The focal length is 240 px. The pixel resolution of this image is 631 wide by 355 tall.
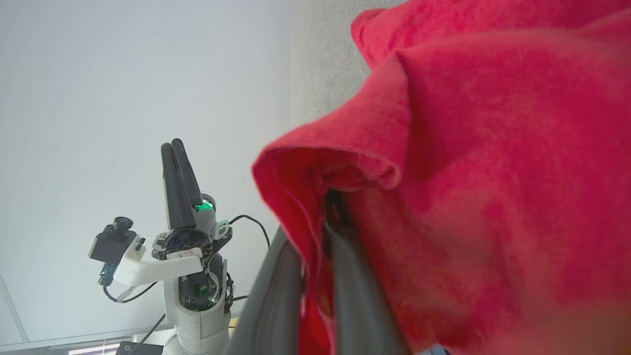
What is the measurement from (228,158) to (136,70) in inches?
15.23

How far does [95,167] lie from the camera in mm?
651

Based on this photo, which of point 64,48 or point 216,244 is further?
point 64,48

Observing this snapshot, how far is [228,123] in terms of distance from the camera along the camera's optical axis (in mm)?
686

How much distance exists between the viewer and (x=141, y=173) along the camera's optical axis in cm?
67.7

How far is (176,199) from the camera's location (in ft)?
0.829

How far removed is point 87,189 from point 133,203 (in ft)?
0.409

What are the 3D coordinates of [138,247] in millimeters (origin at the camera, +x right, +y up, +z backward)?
(-189, -78, -255)

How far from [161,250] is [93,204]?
619 millimetres

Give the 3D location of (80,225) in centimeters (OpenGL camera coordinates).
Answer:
(-65.2, -14.0, -64.9)

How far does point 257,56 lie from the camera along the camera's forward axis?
0.665 meters

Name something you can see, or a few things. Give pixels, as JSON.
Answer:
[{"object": "red cloth", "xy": [493, 148]}]

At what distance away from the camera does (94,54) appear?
632 millimetres

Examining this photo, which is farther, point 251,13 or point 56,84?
point 251,13

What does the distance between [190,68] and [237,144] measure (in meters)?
0.284

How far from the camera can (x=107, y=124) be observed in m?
0.677

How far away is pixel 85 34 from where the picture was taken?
1.897 feet
